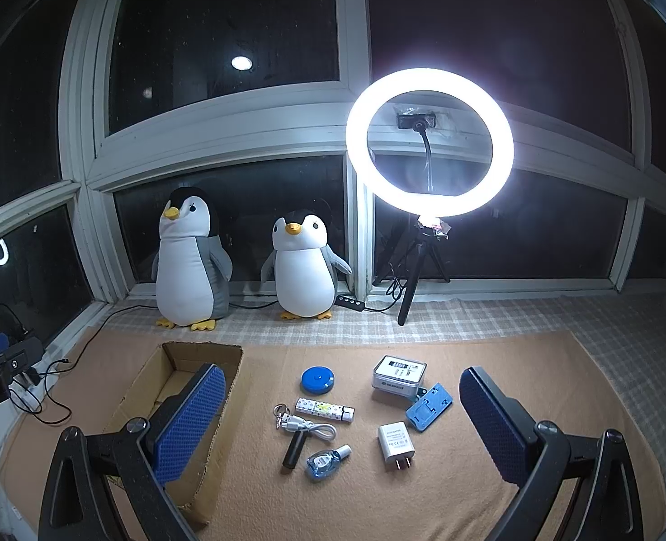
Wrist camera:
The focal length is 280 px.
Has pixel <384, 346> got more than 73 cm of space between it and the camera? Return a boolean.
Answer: false
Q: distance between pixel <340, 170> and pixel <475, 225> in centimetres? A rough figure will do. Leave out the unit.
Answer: 33
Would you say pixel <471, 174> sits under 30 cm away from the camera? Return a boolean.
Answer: false
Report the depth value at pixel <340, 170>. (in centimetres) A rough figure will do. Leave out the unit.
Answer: 55
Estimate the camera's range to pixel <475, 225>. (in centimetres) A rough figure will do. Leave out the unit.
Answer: 58
